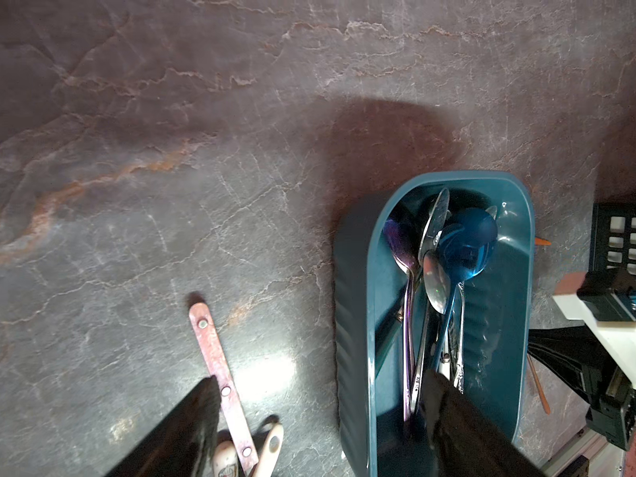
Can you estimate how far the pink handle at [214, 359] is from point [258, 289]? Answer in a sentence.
I'd say 4.8 centimeters.
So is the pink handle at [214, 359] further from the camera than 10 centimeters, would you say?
Yes.
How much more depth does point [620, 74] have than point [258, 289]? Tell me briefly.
Close to 19.4 centimeters.
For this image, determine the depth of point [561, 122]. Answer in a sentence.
I'd estimate 33.1 centimeters.
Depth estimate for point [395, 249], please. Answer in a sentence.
Point [395, 249] sits about 21.8 centimeters away.
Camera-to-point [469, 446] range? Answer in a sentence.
It's 6.7 centimeters away.
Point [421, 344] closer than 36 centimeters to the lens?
Yes.
